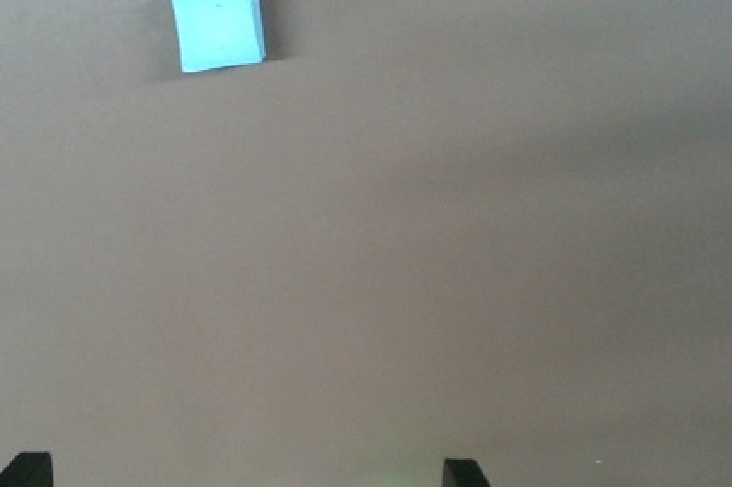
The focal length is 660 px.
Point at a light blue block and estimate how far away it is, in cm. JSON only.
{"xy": [218, 14], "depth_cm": 47.6}
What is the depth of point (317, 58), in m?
0.539
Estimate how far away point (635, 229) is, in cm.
57.9
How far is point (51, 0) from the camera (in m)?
0.530
